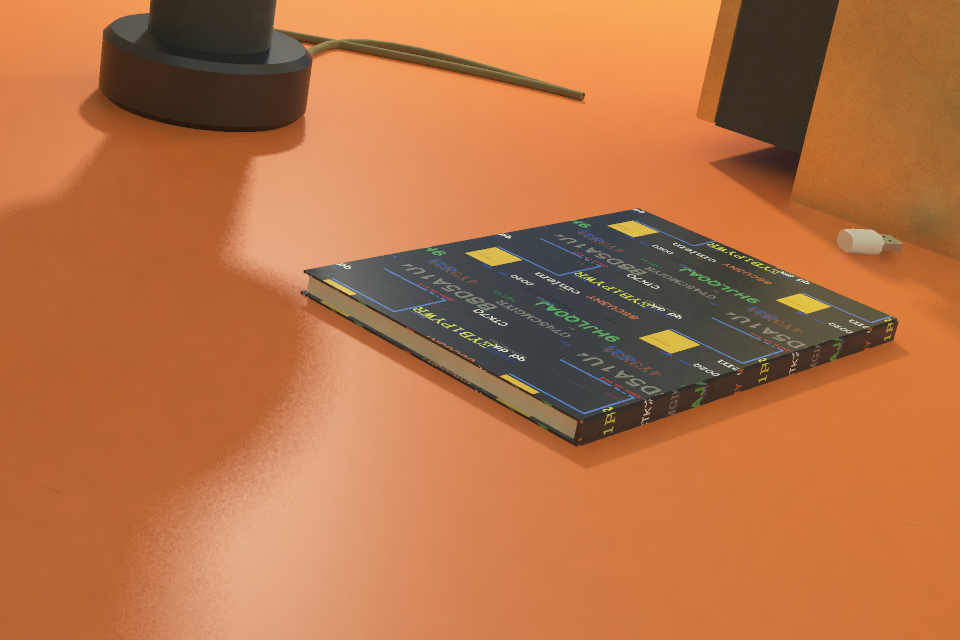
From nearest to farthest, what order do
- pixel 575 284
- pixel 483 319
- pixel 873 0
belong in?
pixel 483 319 → pixel 575 284 → pixel 873 0

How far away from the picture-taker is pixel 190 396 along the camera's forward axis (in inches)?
21.41

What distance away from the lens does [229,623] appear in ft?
1.396

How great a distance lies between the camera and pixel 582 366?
1.959 ft

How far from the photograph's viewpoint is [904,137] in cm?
83.7

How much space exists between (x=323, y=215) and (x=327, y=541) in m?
0.285

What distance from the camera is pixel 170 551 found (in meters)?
0.453

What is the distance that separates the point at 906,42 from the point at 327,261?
332 millimetres

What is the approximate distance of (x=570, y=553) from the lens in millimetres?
489

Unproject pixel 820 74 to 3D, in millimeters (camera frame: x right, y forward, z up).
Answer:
(183, 889, 132)

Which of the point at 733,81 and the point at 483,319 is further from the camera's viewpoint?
the point at 733,81

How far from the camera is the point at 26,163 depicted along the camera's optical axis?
0.732 m

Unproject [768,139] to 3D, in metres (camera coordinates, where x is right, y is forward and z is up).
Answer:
(0.160, 0.916, 0.100)

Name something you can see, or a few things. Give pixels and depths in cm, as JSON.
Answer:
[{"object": "book", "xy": [599, 319], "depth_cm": 64.4}]

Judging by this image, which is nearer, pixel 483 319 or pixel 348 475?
pixel 348 475

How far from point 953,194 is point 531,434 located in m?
0.360

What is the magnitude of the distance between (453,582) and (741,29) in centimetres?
52.9

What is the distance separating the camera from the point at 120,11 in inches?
40.41
